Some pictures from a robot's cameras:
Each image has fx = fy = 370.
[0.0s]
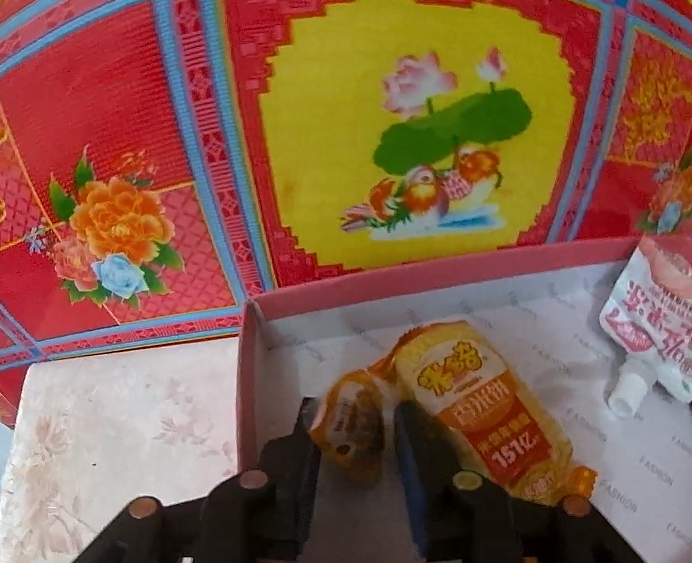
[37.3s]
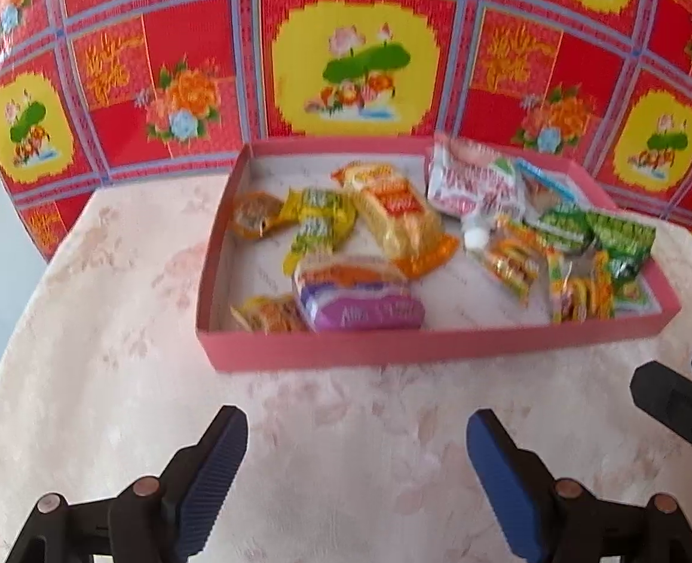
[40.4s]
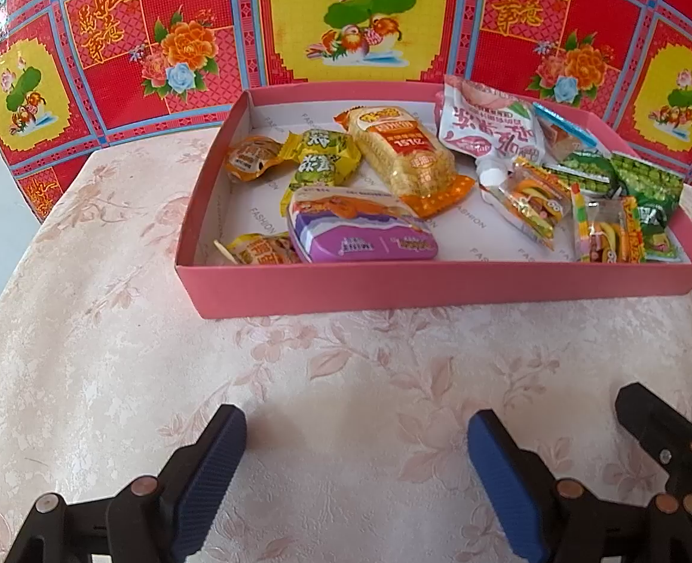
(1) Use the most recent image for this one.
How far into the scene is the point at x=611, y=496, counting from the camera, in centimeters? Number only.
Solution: 9.2
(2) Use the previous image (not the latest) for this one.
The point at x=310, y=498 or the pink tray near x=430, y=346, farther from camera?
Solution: pink tray near x=430, y=346
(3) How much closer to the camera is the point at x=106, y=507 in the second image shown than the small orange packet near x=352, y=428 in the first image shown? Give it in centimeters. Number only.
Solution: 4.0
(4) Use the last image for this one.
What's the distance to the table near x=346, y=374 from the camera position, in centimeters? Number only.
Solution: 12.9
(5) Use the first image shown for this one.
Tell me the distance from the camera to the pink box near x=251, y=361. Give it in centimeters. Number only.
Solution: 12.7
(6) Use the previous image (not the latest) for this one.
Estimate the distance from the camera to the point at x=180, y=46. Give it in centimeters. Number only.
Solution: 19.7
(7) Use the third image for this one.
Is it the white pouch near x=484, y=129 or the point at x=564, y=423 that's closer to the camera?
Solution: point at x=564, y=423
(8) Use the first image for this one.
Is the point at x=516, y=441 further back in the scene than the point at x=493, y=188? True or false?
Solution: False.
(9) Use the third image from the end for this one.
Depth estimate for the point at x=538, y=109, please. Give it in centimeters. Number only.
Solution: 11.0
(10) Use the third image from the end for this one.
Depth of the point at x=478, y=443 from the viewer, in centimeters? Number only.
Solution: 10.0
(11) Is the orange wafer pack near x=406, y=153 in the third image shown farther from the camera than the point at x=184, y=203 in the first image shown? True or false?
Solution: True.
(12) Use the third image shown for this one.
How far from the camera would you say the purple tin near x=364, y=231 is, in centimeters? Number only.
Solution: 13.7
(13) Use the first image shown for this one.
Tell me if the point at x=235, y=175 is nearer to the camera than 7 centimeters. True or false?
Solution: False.
